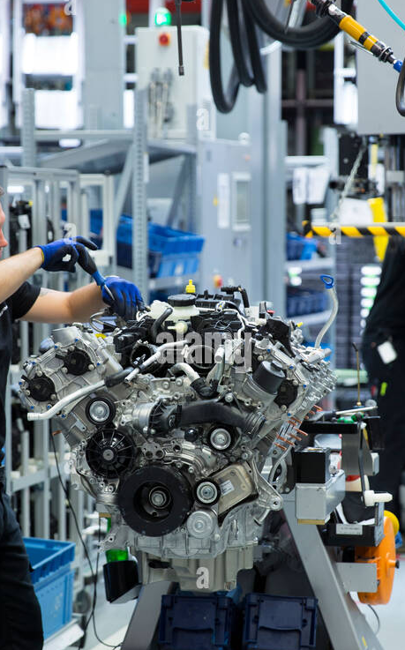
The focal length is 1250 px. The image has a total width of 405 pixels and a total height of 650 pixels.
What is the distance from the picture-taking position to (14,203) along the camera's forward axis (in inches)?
189

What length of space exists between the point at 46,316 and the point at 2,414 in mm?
333

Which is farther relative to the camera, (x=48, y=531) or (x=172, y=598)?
(x=48, y=531)

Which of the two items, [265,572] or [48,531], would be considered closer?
[265,572]

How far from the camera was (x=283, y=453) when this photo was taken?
3157 mm

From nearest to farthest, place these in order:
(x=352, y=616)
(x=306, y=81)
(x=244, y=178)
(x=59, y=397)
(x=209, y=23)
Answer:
(x=59, y=397), (x=352, y=616), (x=209, y=23), (x=244, y=178), (x=306, y=81)

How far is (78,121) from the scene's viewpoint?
14.1m

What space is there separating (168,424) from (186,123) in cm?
422

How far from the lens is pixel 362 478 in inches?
139

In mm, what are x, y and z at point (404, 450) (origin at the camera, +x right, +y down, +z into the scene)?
(1020, 633, 6267)

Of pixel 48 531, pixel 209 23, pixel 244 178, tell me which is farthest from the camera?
pixel 244 178

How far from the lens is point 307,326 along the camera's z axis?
32.6ft

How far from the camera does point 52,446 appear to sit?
17.0ft

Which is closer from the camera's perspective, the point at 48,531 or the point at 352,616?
the point at 352,616

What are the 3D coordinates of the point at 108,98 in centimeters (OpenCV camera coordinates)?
(-58, -140, 777)

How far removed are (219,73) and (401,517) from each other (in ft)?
7.92

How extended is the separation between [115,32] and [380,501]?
4.78m

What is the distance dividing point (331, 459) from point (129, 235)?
8.97ft

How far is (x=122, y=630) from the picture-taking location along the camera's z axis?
16.2ft

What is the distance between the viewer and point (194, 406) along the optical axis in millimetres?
2918

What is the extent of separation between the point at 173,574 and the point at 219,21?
11.3ft

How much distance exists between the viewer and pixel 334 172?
10.3 m

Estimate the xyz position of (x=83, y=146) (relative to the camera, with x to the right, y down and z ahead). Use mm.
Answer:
(-589, -880, 6220)
